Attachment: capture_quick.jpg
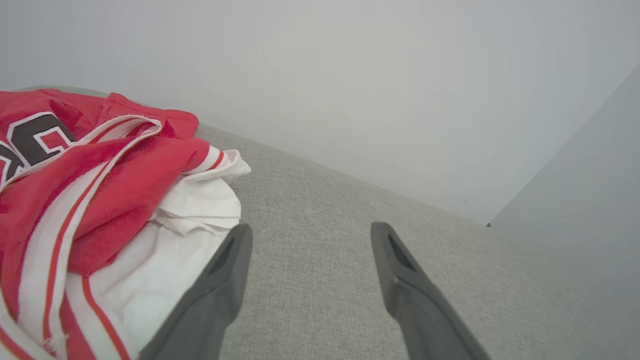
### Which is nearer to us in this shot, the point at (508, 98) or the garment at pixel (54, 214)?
garment at pixel (54, 214)

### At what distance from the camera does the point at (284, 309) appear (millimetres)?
215

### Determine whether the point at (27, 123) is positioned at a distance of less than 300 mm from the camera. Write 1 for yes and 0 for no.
1

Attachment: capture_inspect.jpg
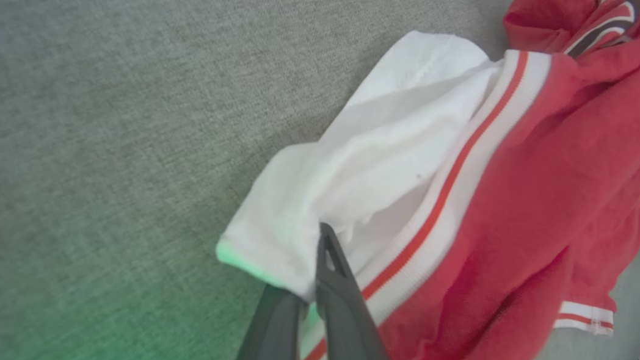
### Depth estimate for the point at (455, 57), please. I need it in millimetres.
138

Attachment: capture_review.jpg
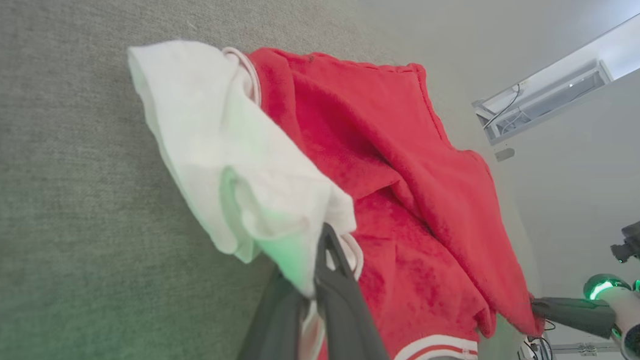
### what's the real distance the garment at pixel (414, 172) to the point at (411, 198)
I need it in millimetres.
20

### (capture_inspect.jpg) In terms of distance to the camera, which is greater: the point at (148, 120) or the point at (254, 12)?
point at (254, 12)

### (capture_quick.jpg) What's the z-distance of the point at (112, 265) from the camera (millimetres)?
192

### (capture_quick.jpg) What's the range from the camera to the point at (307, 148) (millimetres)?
605

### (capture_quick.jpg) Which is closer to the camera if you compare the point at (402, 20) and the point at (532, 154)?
point at (402, 20)

